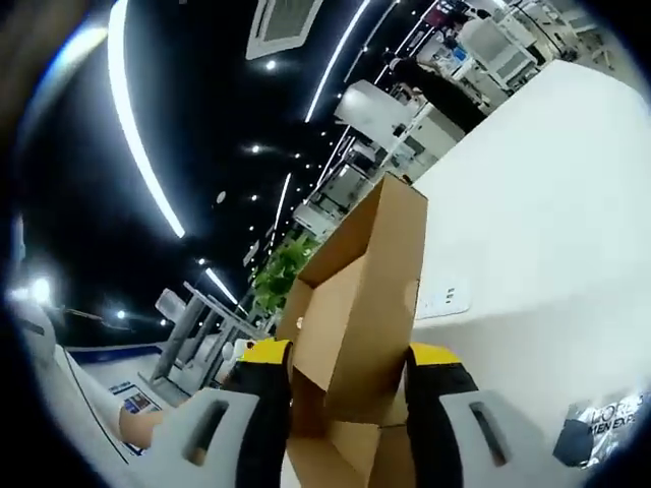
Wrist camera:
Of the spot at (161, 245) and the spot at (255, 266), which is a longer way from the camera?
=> spot at (255, 266)
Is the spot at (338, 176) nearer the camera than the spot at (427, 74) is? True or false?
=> False.
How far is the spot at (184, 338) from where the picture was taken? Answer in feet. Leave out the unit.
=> 6.8
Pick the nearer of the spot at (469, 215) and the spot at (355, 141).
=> spot at (469, 215)
